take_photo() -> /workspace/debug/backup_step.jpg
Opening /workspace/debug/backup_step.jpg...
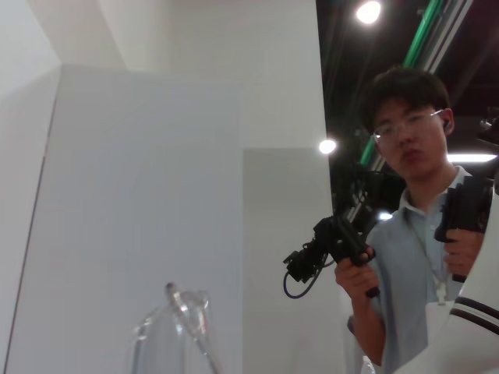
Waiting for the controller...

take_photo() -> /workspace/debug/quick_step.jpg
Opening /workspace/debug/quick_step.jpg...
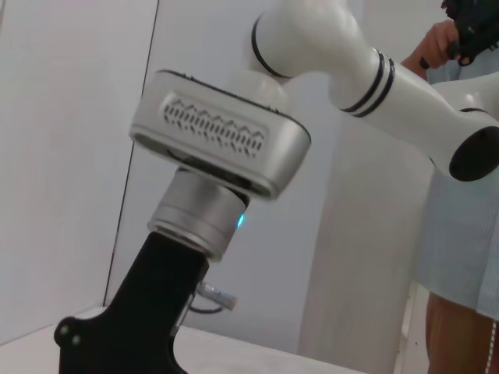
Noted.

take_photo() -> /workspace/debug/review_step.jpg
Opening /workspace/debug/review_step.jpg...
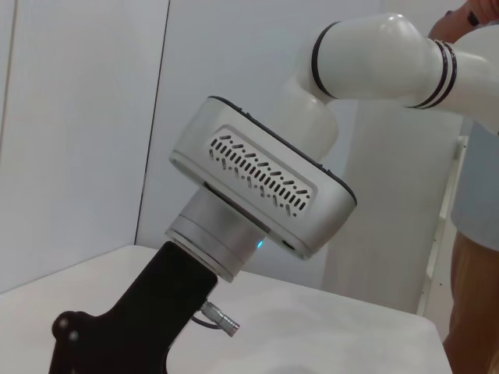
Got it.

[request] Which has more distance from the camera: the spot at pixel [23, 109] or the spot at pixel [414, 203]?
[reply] the spot at pixel [414, 203]
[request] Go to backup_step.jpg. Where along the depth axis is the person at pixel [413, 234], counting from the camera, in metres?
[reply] around 0.99 m
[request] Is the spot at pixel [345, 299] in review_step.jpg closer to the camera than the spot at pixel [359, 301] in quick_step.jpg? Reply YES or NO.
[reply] YES
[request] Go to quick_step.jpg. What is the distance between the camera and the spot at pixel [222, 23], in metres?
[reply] around 0.89 m
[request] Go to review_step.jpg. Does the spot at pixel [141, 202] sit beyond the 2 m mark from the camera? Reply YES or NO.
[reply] NO
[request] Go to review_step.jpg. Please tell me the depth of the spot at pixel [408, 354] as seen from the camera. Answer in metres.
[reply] around 0.66 m
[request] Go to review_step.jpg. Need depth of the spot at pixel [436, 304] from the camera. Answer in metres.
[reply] around 1.82 m
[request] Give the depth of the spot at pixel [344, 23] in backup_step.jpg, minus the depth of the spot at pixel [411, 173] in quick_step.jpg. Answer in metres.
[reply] 1.97 m
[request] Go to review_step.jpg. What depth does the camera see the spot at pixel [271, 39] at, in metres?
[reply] around 0.87 m
